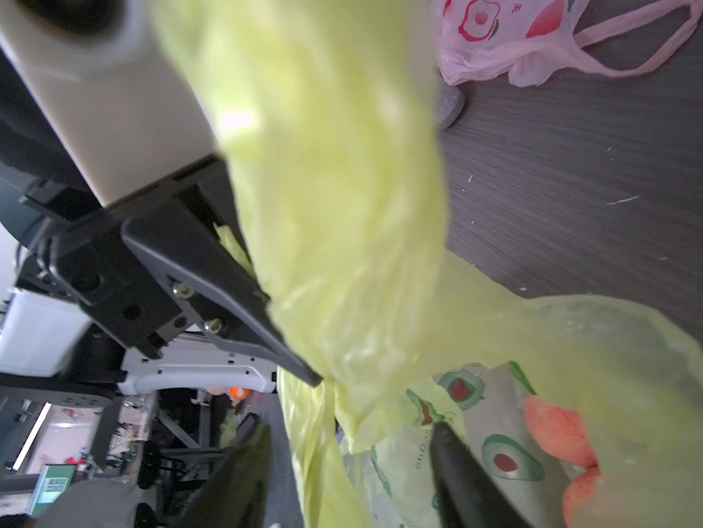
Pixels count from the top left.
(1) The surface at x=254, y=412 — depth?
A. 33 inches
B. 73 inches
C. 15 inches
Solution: A
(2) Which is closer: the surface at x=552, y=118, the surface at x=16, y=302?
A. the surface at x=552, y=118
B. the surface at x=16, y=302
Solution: B
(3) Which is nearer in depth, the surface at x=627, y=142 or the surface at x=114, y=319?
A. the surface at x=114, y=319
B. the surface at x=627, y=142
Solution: A
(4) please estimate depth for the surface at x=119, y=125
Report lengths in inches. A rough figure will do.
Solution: 4 inches
